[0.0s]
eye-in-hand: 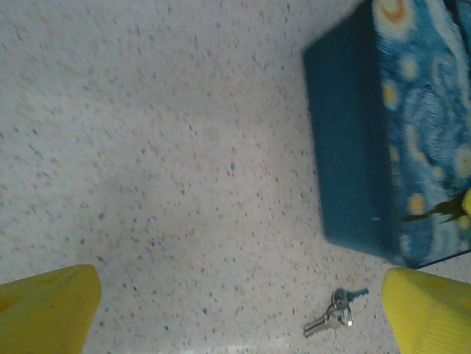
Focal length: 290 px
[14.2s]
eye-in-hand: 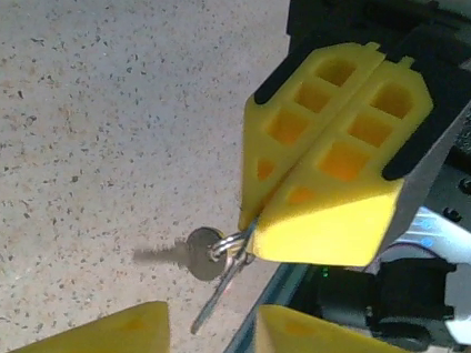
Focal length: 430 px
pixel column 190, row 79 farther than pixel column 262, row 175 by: 175 mm.
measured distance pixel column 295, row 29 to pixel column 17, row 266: 153 mm.
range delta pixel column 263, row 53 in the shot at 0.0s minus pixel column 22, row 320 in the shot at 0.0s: 164 mm.
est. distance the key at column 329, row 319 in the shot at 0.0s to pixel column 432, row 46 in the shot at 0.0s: 215 mm.
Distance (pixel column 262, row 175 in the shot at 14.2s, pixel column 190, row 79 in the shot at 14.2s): 190 mm.
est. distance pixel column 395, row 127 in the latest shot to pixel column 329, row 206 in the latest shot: 28 mm.
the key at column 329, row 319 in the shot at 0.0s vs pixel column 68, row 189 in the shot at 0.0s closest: Pixel column 68, row 189 in the shot at 0.0s.
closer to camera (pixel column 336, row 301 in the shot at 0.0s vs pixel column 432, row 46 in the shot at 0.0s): Pixel column 432, row 46 in the shot at 0.0s.
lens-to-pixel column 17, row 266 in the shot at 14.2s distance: 182 mm.
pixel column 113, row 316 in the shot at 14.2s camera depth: 81 mm.
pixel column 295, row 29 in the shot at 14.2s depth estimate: 166 mm.
